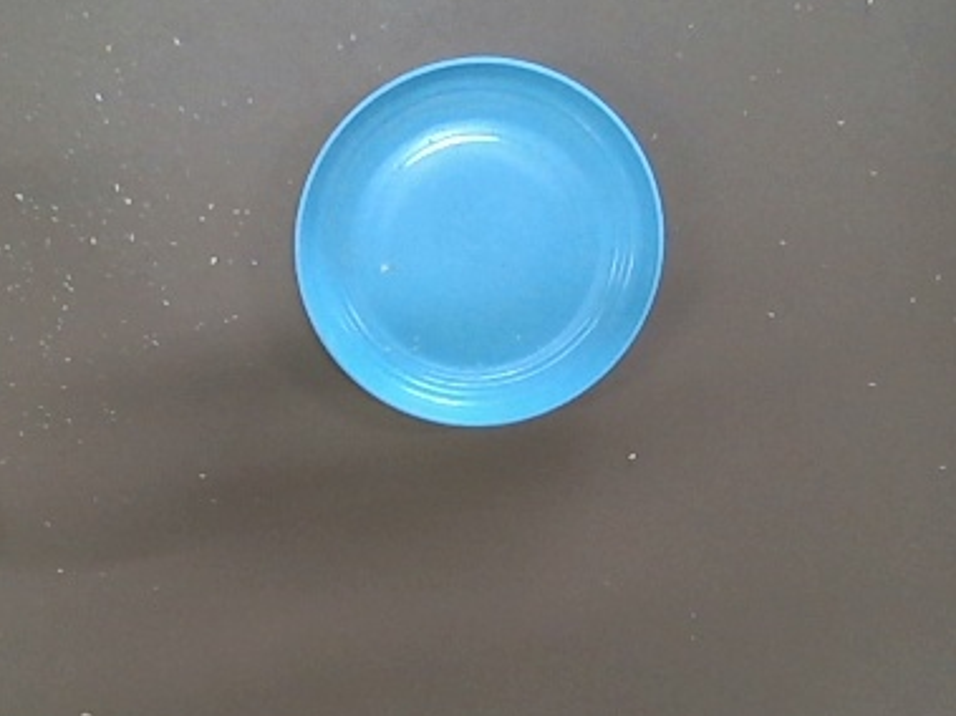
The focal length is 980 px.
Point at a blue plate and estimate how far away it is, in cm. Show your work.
Pixel: (478, 220)
Opposite edges: (296, 242), (662, 242)
Size in pixels = 662 - 296 = 366 px
True size ≈ 19.7 cm
Distance = focal length · true size / size in pixels = 980 · 19.7 / 366 = 52.7 cm
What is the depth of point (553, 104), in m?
0.51
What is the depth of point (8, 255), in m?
0.54
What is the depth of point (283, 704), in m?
0.62
